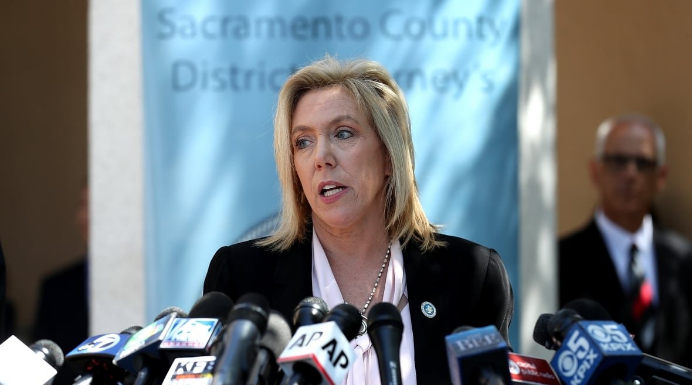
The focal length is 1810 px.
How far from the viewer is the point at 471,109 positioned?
904cm

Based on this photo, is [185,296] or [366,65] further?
[185,296]

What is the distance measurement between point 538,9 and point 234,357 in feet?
21.2

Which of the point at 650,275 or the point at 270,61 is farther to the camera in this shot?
the point at 650,275

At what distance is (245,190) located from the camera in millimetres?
8850

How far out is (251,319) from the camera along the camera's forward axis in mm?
4061

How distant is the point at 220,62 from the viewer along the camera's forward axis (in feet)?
28.7

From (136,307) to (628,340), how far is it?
224 inches

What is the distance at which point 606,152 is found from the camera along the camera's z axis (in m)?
13.0

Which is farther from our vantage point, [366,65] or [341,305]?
[366,65]

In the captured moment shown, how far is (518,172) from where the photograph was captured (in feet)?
30.2

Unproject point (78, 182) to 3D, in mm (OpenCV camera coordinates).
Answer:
(-2169, -81, 14717)

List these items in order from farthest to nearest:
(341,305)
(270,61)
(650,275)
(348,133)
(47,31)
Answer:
(47,31) → (650,275) → (270,61) → (348,133) → (341,305)

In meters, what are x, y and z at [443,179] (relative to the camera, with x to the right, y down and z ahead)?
(0.49, -0.06, 9.06)

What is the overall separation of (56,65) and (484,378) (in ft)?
36.1

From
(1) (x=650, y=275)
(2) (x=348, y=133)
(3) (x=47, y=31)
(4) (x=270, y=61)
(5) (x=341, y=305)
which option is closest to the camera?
(5) (x=341, y=305)

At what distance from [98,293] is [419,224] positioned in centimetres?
296

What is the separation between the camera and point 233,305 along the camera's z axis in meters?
4.97

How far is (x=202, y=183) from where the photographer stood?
881cm

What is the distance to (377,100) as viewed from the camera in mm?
6910

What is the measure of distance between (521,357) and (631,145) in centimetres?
856

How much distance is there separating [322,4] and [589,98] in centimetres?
579

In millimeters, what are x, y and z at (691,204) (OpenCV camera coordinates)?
(2565, 87, 13451)
